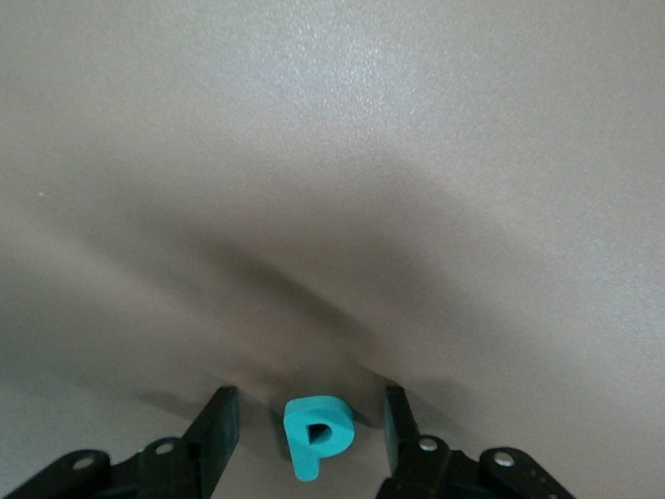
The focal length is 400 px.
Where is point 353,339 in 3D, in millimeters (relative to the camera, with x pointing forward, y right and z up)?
(146, 7, -31)

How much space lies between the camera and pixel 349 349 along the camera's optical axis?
0.147 metres

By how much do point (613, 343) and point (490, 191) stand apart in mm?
75

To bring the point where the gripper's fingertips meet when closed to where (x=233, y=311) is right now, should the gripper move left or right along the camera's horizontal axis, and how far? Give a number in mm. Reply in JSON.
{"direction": "left", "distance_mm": 26}

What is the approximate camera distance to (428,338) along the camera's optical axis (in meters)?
0.146

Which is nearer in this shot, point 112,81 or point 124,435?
point 112,81

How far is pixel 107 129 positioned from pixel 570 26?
147mm

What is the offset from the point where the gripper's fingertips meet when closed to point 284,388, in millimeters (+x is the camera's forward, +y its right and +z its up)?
(-13, -9, 12)

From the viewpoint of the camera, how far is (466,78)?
124mm

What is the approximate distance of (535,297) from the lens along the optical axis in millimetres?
143

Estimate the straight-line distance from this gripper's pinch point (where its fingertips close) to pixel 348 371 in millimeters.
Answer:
28

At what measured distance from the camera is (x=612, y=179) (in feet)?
0.434

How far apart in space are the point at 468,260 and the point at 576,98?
2.40 inches

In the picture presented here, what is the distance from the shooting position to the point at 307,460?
0.151 meters

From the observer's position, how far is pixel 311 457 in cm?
15.1

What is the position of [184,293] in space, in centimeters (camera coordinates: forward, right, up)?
(14.1, -5.3, -1.4)

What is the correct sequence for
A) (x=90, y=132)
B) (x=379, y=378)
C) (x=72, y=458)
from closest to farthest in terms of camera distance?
(x=72, y=458), (x=90, y=132), (x=379, y=378)

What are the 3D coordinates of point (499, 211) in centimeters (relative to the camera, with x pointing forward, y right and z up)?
(13.5, 5.5, 1.4)

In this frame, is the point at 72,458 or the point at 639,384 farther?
the point at 639,384

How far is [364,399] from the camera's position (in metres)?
0.152

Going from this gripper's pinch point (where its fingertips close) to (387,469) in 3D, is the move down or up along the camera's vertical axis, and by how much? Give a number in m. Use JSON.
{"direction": "down", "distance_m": 0.024}

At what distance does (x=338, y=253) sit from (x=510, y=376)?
0.081 m

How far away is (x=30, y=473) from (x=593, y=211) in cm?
23.3

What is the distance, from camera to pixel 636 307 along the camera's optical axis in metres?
0.144

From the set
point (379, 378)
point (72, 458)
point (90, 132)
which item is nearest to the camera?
point (72, 458)

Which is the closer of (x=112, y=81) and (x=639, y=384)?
(x=112, y=81)

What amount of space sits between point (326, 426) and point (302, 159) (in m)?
0.099
